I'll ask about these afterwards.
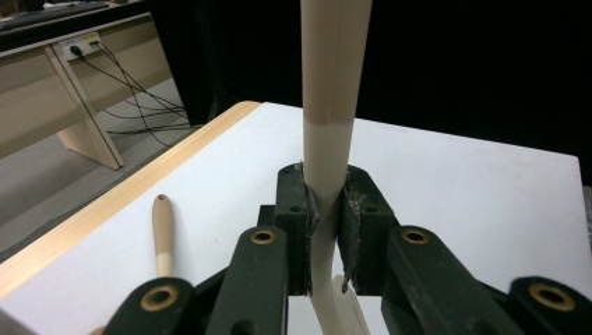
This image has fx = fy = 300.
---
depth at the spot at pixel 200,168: 46.8 cm
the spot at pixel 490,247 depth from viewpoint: 30.8 cm
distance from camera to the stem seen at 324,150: 7.4 cm
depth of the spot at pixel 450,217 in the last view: 34.4 cm
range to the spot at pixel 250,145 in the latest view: 50.3 cm
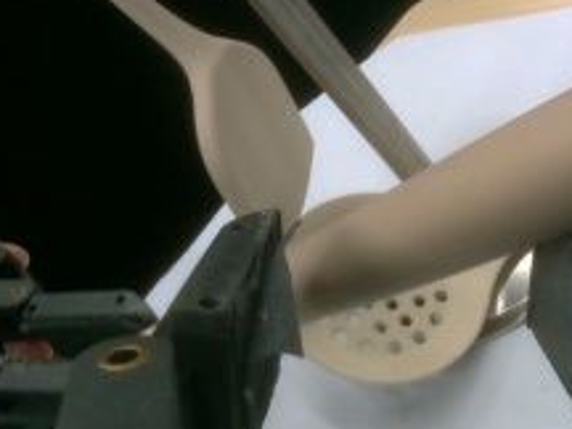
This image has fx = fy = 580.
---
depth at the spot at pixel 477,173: 9.1 cm
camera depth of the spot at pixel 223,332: 7.5 cm
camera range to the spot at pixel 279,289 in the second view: 10.4 cm
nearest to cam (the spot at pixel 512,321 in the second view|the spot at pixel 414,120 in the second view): the spot at pixel 512,321 in the second view
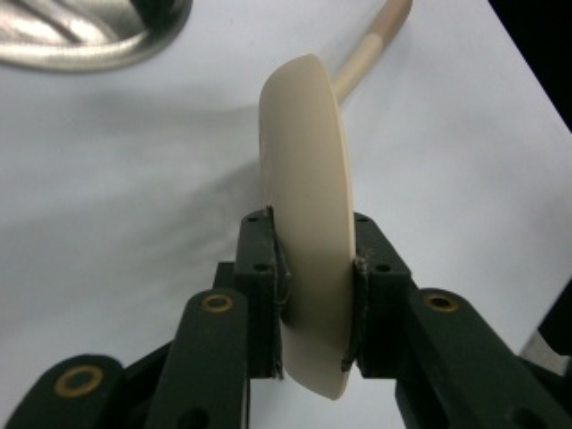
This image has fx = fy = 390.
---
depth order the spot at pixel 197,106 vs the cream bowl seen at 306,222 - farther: the spot at pixel 197,106
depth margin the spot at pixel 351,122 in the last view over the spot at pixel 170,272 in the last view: 9.5 cm
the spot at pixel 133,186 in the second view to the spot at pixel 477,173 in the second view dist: 108.2 cm
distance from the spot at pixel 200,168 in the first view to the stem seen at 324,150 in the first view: 42.4 cm
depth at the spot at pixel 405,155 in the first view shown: 43.8 cm
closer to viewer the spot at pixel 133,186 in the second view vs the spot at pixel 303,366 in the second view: the spot at pixel 303,366 in the second view
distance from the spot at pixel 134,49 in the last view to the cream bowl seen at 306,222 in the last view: 13.4 cm
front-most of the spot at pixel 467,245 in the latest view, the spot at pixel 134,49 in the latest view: the spot at pixel 134,49 in the latest view
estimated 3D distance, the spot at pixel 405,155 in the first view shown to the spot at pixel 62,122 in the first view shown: 160.8 cm
